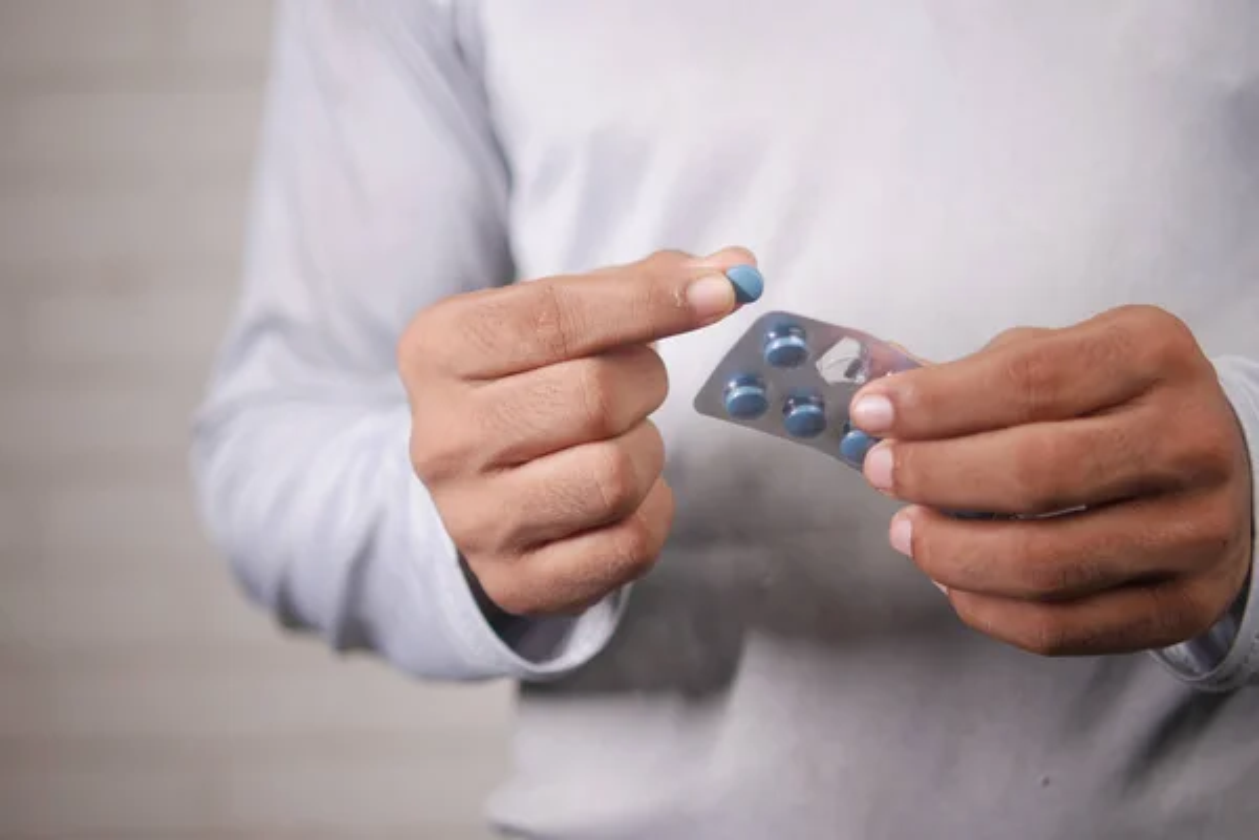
Would you mind estimating how wide the blister pack at pixel (x=800, y=383) is? Report lengths in cm. Use a full sentence. Answer: The blister pack at pixel (x=800, y=383) is roughly 3.3 cm across.
If I'm looking through this camera, how far away is the blister pack at pixel (x=800, y=383)? Report lengths in cm. Use a full sentence. Answer: Looking through the camera, the blister pack at pixel (x=800, y=383) is about 45.5 cm away.
